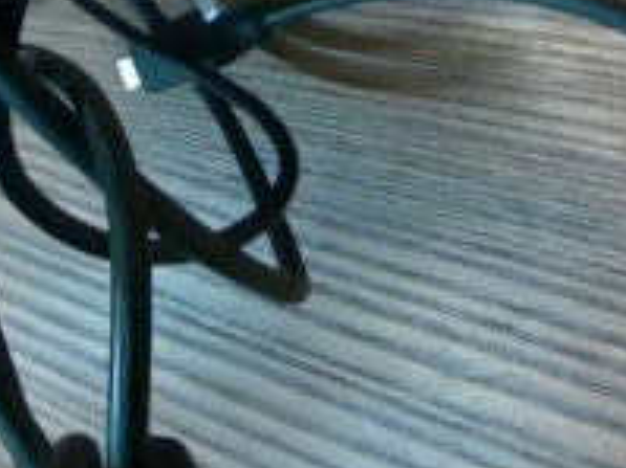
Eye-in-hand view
The range from the camera to the point at 99,67 is 224 mm.
Measured in 3D, the distance from the point at 375,89 to the point at 256,36 is 25 mm.
The camera's distance to the point at 375,89 comes out to 190 mm.
In this image, the depth of the point at 256,36 is roughly 194 mm.
Weighing the point at 605,120 against the point at 171,36 for camera distance, the nearer is the point at 605,120.
